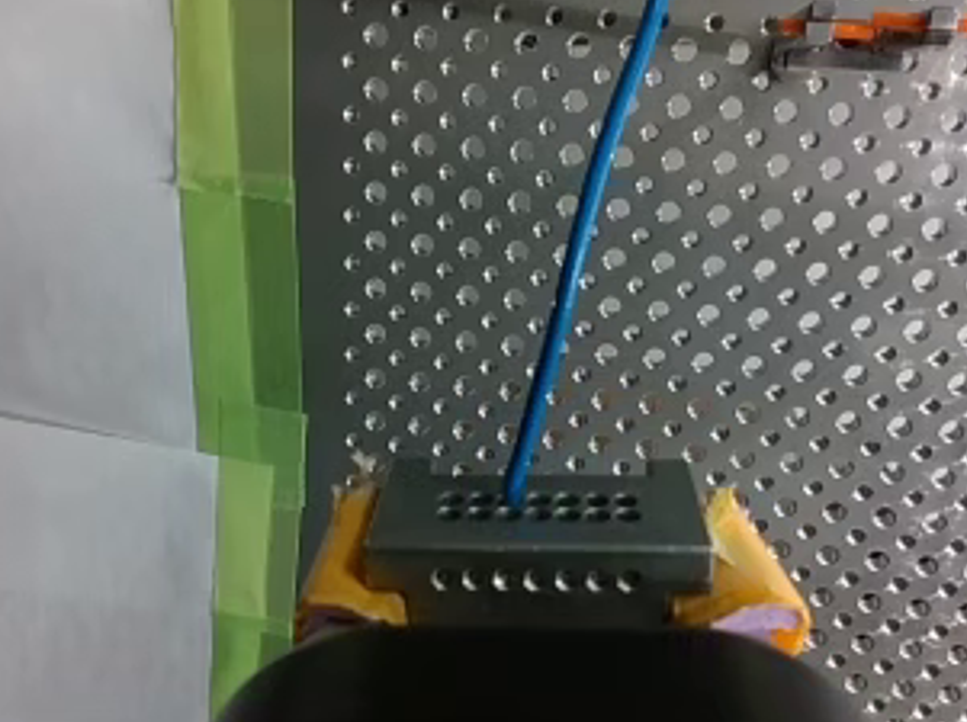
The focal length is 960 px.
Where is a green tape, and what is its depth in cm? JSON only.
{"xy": [232, 8], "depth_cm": 38.5}
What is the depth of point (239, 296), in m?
0.420
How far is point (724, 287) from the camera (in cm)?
38.9
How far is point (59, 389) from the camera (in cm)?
44.9
